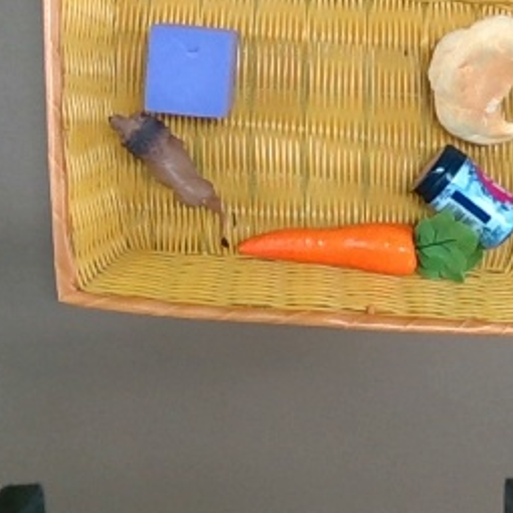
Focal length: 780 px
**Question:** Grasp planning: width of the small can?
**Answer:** 1.5 inches

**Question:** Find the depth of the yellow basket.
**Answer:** 24.7 inches

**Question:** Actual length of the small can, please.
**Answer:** 3.2 inches

